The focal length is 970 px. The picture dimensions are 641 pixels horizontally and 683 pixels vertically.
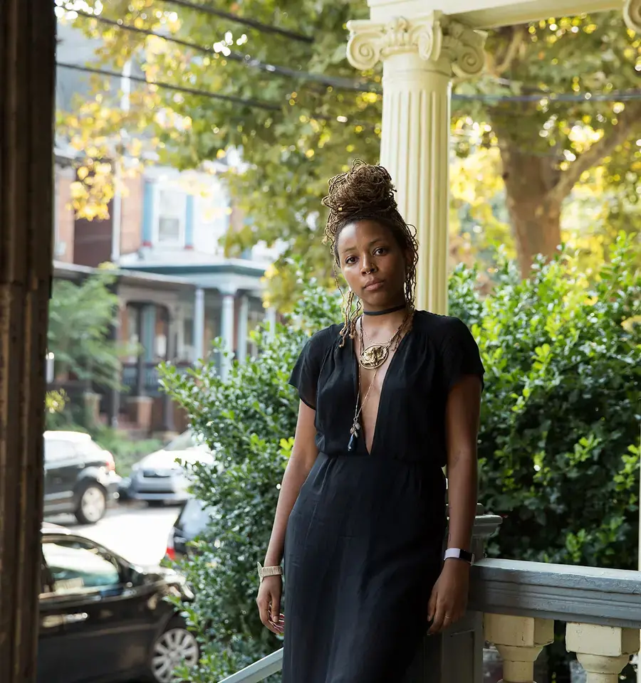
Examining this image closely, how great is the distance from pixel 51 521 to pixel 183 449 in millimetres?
2809

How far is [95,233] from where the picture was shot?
69.9 feet

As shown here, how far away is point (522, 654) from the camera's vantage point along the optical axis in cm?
195

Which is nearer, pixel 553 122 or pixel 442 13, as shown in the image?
pixel 442 13

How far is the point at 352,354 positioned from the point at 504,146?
7921 millimetres

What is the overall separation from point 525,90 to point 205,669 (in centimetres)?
679

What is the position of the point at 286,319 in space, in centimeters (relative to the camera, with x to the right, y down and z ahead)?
(-19, -12, 535)

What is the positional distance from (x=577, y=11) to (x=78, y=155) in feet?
53.6

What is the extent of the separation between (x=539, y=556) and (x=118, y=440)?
15.1 metres

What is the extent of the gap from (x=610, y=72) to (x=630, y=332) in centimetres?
494

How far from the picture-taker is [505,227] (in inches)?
566

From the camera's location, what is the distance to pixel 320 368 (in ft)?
7.31

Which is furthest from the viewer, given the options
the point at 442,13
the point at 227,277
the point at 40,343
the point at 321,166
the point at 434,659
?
the point at 227,277

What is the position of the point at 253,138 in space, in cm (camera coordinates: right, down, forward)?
(-65, -197, 934)

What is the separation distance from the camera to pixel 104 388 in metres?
19.6

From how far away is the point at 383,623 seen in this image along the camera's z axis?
1.92 metres

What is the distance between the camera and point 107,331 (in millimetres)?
18281

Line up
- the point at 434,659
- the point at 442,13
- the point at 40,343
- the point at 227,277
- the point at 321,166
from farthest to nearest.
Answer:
the point at 227,277, the point at 321,166, the point at 442,13, the point at 434,659, the point at 40,343

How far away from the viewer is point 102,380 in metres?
18.9

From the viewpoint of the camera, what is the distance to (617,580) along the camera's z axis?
1.79 meters

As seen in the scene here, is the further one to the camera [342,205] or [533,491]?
[533,491]

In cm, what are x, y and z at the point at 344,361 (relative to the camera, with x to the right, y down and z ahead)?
(5, 4, 218)

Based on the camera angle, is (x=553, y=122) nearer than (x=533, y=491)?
No
